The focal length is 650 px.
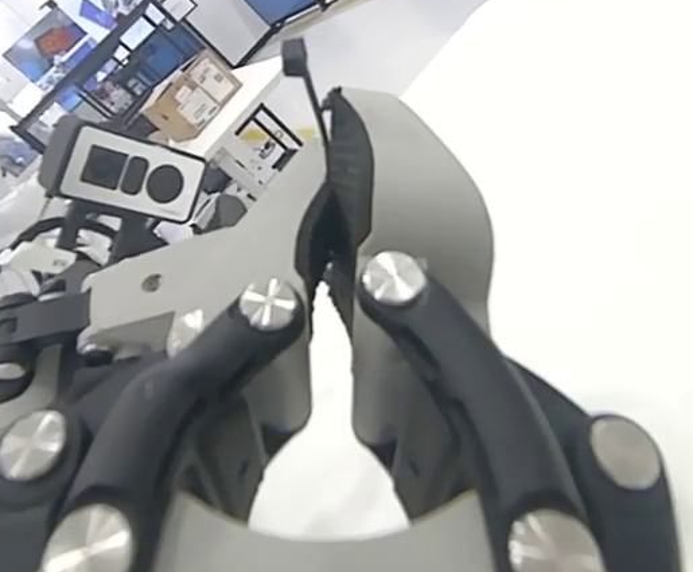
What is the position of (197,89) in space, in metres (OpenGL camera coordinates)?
(-0.418, 0.570, -1.655)

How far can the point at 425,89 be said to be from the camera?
2.121ft

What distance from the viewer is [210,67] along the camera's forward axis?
1656 millimetres

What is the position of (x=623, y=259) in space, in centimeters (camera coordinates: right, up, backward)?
(14.8, 1.8, -32.6)

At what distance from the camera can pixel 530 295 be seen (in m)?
0.361

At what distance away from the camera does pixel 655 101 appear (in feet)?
1.237

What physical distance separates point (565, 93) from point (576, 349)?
0.232 metres

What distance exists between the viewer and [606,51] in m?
0.448

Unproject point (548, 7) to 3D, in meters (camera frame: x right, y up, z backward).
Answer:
(0.206, 0.279, -0.560)

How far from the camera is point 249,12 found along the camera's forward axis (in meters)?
4.910

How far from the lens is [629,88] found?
403 millimetres

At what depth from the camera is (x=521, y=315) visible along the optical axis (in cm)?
35.9

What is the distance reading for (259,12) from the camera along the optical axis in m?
5.064
